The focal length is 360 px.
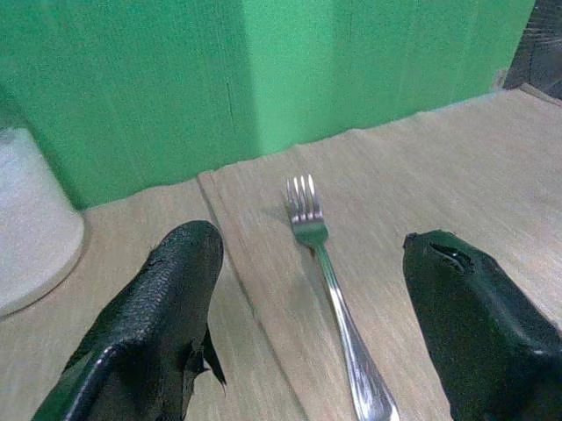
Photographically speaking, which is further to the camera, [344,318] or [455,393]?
[344,318]

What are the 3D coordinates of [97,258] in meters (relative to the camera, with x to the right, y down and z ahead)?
(-0.147, 0.038, 0.281)

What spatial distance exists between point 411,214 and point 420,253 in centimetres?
21.3

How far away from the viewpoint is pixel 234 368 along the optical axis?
0.207m

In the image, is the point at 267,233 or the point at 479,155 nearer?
the point at 267,233

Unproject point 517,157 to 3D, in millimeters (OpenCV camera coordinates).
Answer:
(226, -51, 343)

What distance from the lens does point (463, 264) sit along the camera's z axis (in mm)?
77

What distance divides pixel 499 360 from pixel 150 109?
0.291 m

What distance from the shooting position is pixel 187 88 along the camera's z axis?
29.1 cm

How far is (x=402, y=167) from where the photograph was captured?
0.342m

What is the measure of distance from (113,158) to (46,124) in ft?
0.175

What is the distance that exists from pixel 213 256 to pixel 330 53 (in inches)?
11.26

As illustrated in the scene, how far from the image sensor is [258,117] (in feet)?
1.092

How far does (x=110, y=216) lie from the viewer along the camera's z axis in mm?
319

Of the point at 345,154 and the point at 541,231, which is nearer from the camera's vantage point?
the point at 541,231

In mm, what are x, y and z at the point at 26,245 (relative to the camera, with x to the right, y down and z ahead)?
(-156, 21, 216)

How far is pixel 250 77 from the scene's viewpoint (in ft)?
1.010

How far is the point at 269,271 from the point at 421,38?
279 mm

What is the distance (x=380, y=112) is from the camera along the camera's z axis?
38.9 centimetres

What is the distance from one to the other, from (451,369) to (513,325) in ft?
0.070

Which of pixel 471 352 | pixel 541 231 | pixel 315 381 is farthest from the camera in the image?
pixel 541 231

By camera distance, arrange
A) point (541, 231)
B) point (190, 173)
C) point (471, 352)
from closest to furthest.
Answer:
1. point (471, 352)
2. point (541, 231)
3. point (190, 173)

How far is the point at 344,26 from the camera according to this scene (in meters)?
0.315
